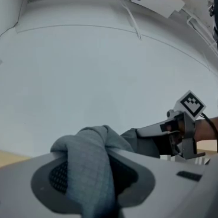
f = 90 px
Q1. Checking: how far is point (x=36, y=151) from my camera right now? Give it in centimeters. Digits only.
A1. 50.7

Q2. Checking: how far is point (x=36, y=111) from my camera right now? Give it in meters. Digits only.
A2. 0.551

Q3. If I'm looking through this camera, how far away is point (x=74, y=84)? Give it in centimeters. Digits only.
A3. 67.4

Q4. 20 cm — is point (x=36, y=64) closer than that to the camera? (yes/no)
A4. no

